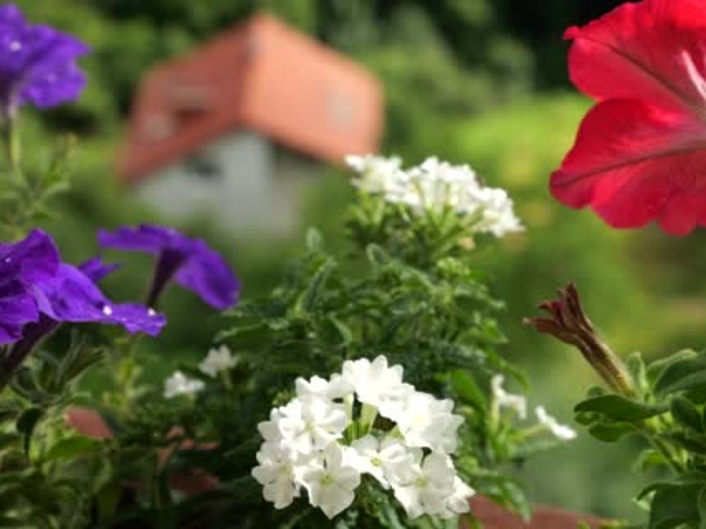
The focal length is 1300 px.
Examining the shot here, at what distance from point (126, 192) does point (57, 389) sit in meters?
10.8

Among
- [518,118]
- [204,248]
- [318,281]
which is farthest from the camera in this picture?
[518,118]

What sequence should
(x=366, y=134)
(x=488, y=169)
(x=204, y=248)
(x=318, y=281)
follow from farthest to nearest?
1. (x=366, y=134)
2. (x=488, y=169)
3. (x=204, y=248)
4. (x=318, y=281)

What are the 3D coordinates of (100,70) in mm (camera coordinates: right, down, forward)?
(-2589, -1989, 13311)

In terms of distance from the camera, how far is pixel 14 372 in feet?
1.57

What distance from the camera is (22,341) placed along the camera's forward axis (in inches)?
18.7

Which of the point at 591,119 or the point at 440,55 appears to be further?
the point at 440,55

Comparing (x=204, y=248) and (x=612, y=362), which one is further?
(x=204, y=248)

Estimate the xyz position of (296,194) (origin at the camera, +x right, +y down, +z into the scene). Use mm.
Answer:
(-479, -599, 11086)

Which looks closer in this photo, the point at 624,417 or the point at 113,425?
the point at 624,417

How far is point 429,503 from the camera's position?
1.40ft

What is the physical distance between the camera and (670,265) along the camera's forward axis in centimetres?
1156

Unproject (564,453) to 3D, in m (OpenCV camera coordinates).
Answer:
(0.17, 0.15, 1.02)

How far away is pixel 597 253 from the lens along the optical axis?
28.0 feet

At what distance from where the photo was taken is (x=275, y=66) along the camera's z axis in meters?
11.1

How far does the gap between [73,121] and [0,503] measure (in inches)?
510

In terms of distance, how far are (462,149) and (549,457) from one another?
8201mm

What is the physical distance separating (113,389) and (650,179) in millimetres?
316

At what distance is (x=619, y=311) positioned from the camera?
28.1 ft

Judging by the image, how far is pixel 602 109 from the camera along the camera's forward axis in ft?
1.46

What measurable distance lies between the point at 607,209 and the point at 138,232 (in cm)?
25

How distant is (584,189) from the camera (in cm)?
46

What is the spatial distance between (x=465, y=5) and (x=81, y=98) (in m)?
5.35
